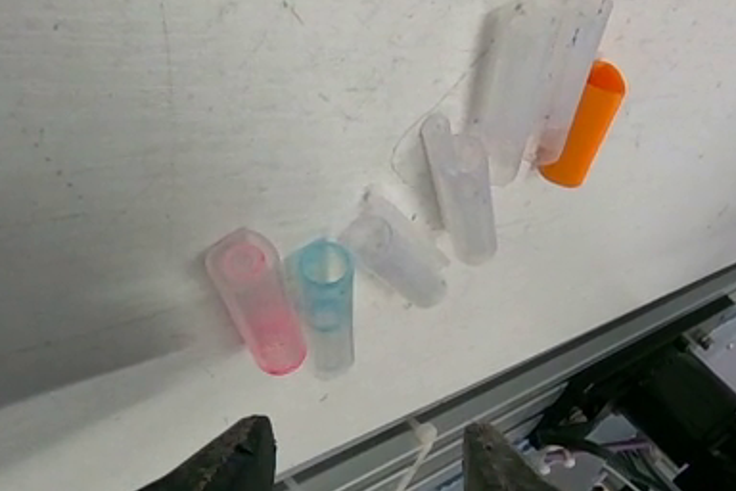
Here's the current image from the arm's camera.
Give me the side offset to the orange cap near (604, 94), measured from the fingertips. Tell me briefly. Best guess: 5.4 cm to the right.
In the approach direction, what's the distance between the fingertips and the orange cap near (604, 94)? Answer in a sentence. I'd say 7.4 cm.
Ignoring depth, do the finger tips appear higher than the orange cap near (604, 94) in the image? No.
